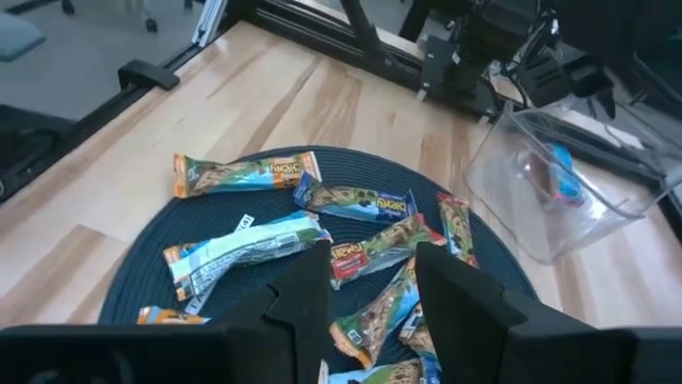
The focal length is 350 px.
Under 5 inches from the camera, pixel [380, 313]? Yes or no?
No
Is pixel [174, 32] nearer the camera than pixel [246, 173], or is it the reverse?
Pixel [246, 173]
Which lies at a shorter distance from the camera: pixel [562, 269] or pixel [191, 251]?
Pixel [191, 251]
